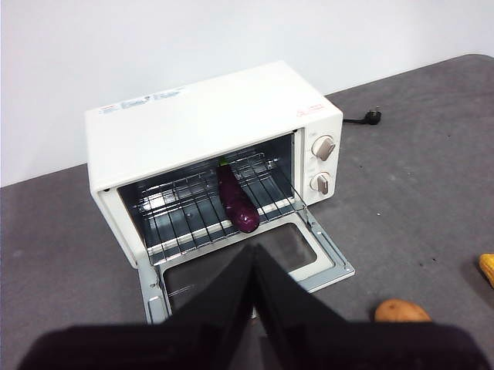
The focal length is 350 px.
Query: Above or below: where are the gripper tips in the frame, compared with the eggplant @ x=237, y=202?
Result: In the frame, the gripper tips are below the eggplant @ x=237, y=202.
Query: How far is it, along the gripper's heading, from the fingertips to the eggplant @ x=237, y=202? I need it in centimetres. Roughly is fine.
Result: 37 centimeters in the pointing direction.
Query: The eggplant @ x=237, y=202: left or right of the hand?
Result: Left, I think.
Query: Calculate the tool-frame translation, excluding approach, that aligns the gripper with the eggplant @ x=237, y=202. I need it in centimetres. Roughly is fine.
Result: Move the gripper 2 centimeters left and 13 centimeters down.
